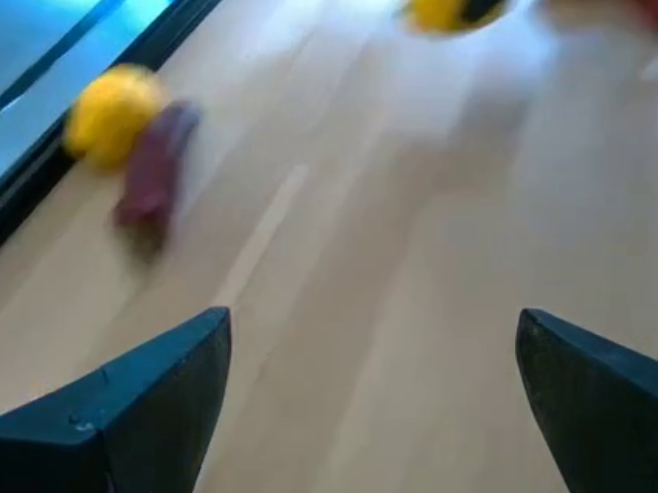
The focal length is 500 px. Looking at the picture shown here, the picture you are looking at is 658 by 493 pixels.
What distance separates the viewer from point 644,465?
6.8 cm

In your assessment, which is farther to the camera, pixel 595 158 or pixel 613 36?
pixel 613 36

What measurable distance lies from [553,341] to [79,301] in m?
0.277

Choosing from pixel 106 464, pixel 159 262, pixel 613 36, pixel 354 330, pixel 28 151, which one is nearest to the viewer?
pixel 106 464

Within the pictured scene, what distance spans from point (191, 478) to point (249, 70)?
1.193ft

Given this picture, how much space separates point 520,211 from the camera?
1.033 ft

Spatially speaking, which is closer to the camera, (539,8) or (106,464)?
(106,464)

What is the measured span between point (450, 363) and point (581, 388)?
0.188 m

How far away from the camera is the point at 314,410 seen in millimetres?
255

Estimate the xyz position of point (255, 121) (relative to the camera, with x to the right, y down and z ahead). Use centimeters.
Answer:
(-5.4, -9.2, 36.8)

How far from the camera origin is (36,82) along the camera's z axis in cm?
176.6

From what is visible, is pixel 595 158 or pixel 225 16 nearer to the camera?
pixel 595 158

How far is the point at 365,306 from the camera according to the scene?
0.284 meters

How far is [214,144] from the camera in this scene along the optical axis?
0.358 m

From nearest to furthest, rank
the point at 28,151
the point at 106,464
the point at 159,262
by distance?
the point at 106,464 < the point at 159,262 < the point at 28,151

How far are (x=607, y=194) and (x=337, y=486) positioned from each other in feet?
0.794

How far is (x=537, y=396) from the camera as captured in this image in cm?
9.7

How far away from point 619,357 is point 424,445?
18.2cm

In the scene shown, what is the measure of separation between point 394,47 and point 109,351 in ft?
1.018

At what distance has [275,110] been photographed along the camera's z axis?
37.3cm

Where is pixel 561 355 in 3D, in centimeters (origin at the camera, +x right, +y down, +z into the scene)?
(4.1, 1.9, 8.8)

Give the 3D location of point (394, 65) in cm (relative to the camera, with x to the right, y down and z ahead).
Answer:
(5.2, -14.3, 39.6)

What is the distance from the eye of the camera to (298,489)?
0.773 feet
